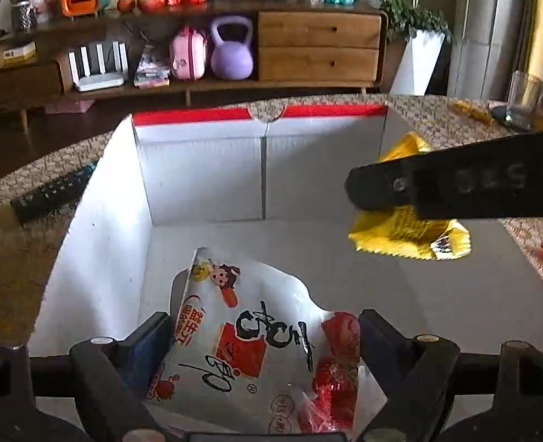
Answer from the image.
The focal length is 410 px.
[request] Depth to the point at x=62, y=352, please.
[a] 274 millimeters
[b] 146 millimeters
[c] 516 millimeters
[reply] b
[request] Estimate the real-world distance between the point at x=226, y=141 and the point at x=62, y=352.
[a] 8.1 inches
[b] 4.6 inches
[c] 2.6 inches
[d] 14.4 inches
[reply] a
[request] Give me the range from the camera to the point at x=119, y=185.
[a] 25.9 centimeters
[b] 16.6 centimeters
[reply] a
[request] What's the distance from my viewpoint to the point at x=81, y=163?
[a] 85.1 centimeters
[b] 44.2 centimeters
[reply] b
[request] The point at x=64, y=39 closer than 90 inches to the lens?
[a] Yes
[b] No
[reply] a
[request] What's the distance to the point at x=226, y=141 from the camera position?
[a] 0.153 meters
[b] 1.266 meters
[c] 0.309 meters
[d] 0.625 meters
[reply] c
